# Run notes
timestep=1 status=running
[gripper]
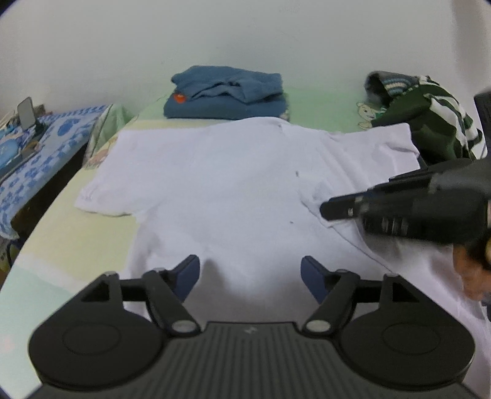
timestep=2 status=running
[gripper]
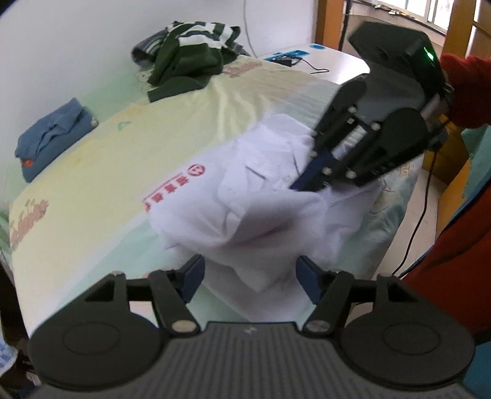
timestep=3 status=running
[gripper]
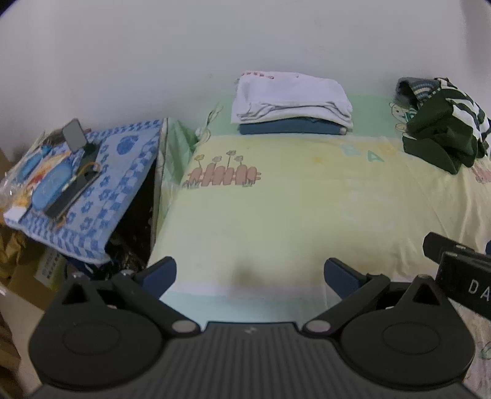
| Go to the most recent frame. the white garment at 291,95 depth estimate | 43.3 cm. |
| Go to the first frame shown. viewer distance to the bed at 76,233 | 18.9 cm. |
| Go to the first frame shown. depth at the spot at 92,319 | 5.2 cm. |
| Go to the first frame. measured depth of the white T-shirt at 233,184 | 24.9 cm. |
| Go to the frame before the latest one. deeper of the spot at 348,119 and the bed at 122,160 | The bed at 122,160. |
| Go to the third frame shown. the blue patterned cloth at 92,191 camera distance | 41.9 cm. |
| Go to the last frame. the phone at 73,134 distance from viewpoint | 45.6 cm. |
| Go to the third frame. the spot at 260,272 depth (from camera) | 26.1 cm. |
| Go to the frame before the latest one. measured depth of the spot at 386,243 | 23.9 cm. |
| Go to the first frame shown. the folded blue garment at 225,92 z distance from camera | 36.4 cm. |
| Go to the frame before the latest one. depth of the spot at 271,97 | 43.5 cm. |
